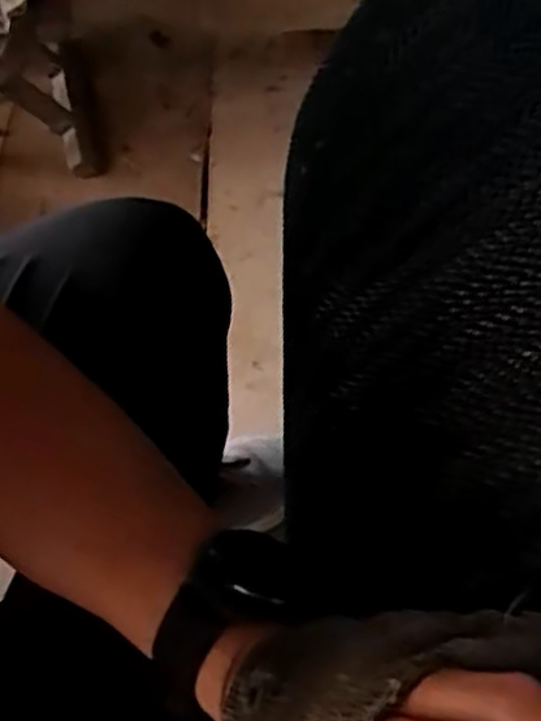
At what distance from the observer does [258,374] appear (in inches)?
41.65

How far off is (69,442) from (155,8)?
116.4 cm

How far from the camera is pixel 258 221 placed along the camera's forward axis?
3.915 ft

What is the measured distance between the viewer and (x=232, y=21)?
1.26 meters

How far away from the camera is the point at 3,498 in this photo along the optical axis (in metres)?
0.37

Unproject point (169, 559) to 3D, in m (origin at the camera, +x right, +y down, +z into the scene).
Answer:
(-0.041, 0.080, 0.349)

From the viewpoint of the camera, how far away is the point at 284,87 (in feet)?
4.26

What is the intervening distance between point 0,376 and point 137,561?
102 millimetres

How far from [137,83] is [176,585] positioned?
3.709 ft

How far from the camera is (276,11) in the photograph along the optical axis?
3.963 feet

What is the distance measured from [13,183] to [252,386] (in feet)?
1.63

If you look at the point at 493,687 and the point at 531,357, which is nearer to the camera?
the point at 493,687

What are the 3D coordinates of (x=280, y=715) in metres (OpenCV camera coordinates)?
(0.003, 0.120, 0.297)

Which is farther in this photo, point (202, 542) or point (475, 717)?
point (202, 542)

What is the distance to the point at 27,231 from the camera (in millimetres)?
537

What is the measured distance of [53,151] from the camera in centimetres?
123.5

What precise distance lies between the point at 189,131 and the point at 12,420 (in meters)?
0.97

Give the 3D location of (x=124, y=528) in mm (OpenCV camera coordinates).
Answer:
(-61, 69, 355)

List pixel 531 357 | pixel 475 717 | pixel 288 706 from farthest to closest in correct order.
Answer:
pixel 531 357
pixel 288 706
pixel 475 717

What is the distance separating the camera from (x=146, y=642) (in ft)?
1.17

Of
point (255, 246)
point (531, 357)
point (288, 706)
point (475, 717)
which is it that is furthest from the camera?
point (255, 246)

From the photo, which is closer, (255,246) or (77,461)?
(77,461)

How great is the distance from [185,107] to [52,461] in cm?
101.9
